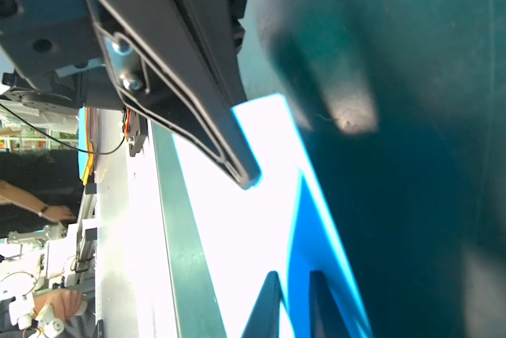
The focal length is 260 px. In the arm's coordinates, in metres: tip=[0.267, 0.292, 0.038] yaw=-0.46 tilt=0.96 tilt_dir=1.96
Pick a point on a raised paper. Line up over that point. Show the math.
Raised paper: at (315, 227)
Going straight down, the gripper lands at: (289, 293)
Gap right in the image ≈ 0.009 m
Gap up in the image ≈ 0.022 m
Image right, in the arm's axes = (cos(yaw), sin(yaw)) = (cos(-0.46), sin(-0.46)) = (0.896, -0.444)
Image up, in the arm's axes = (-sin(yaw), cos(yaw)) = (0.444, 0.896)
Move = gap right * image right + gap up * image up = 0.009 * (0.896, -0.444) + 0.022 * (0.444, 0.896) = (0.018, 0.016) m
Goal = tip + move = (0.267, 0.292) + (0.018, 0.016) = (0.285, 0.308) m
Distance to move = sqrt(0.018^2 + 0.016^2) = 0.024 m
Lined up before the move (within 0.02 m)? 0.024 >= 0.02, so no
